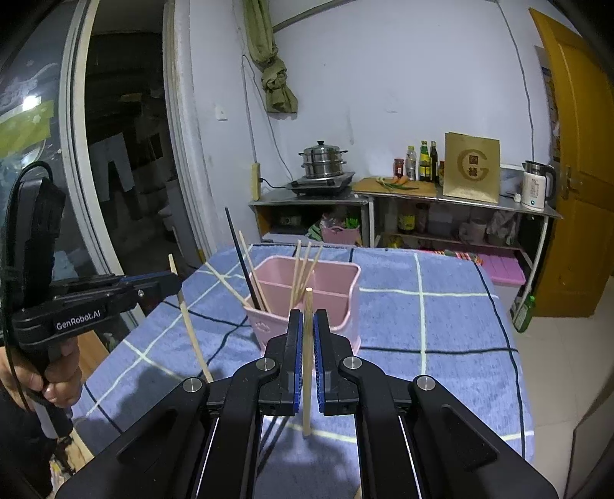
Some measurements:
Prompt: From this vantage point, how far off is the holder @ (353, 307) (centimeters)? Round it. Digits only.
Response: 29

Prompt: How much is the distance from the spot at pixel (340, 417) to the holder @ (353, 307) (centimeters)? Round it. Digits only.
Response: 15

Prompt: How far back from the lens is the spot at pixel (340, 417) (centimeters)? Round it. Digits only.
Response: 25

